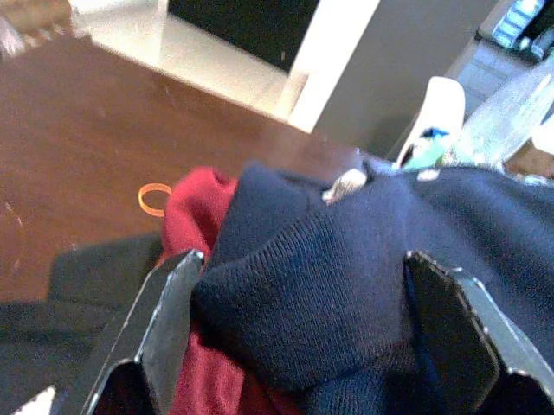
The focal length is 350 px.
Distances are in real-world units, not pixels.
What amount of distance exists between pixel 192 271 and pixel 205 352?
27mm

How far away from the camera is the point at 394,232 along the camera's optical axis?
0.365 feet

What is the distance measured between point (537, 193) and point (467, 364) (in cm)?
10.3

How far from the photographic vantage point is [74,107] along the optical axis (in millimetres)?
430

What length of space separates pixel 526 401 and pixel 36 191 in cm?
37.4

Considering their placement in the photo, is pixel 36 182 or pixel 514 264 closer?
pixel 514 264

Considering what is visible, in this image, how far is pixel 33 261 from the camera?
0.274 m

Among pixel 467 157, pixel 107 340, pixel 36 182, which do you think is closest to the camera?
pixel 107 340

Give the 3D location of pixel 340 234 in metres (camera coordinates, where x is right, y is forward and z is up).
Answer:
(0.017, 0.097, -0.008)

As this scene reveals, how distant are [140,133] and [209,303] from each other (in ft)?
1.328

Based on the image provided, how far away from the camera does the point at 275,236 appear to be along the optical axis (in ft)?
0.301

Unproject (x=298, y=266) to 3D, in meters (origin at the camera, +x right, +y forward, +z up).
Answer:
(0.005, 0.091, -0.015)

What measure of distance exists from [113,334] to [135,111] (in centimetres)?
46.4

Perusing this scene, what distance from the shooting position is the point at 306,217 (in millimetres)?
95

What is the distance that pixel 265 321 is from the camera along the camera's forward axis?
90 mm

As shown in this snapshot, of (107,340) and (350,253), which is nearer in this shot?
(107,340)

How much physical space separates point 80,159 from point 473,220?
37.7 cm

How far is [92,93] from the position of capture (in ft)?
1.528

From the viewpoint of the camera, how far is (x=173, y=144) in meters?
0.457

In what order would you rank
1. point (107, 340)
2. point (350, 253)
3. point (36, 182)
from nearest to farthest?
point (107, 340) < point (350, 253) < point (36, 182)

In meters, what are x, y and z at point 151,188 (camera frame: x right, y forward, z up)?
(-0.140, 0.386, 0.021)

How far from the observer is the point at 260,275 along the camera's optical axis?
89mm

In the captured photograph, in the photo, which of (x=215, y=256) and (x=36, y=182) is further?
(x=36, y=182)
